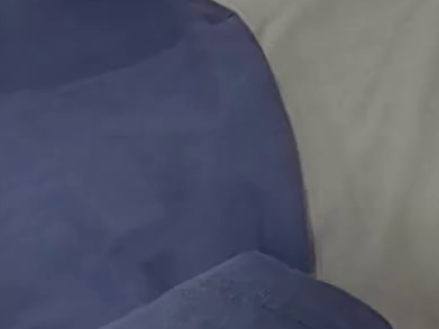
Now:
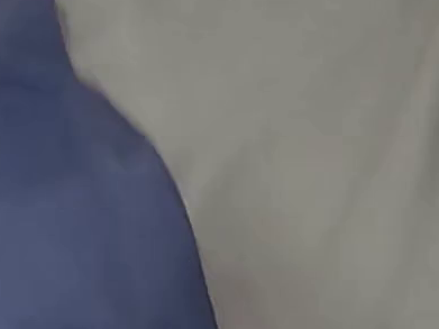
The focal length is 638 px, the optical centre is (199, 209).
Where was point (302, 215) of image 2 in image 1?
[360, 51]
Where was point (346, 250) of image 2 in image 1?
[397, 72]
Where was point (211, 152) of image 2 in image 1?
[285, 19]
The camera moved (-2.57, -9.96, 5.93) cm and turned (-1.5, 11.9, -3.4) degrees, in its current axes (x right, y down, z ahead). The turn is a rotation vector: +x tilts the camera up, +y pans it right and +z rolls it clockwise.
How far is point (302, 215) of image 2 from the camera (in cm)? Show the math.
In image 1: (360, 51)
Lens distortion: too large to triangulate
Estimated depth ≈ 30.3 cm
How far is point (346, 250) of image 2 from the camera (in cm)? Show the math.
In image 1: (397, 72)
Lens distortion: too large to triangulate
Estimated depth ≈ 29.1 cm
